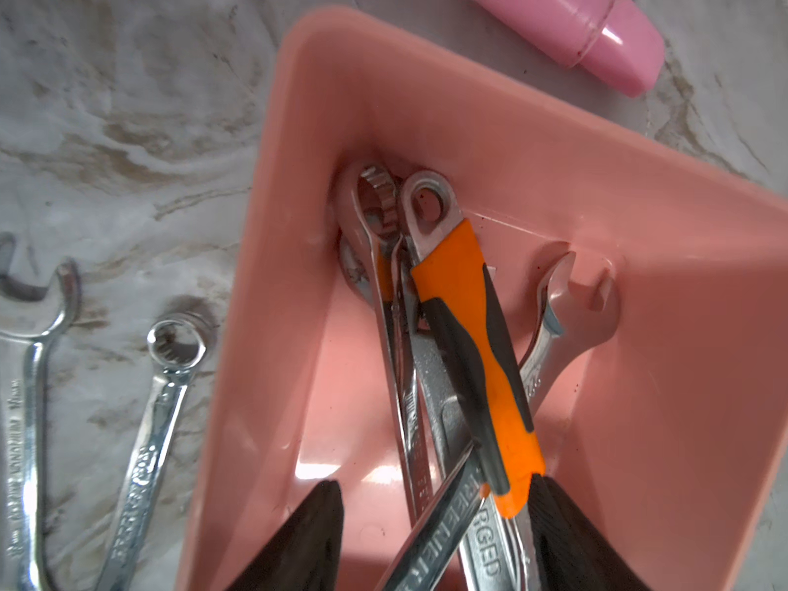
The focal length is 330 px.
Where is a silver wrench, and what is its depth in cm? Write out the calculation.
Position in the image: (181, 335)
Edge pixels: (108, 549), (188, 312)
Apparent size = sqrt((188 - 108)^2 + (549 - 312)^2) = 250 px
Actual size: about 11.0 cm
Distance from the camera = focal length * actual size / apparent size = 330 * 11.0 / 250 = 14.5 cm
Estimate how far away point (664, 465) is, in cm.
12.5
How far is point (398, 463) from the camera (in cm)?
16.5
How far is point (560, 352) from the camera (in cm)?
14.9
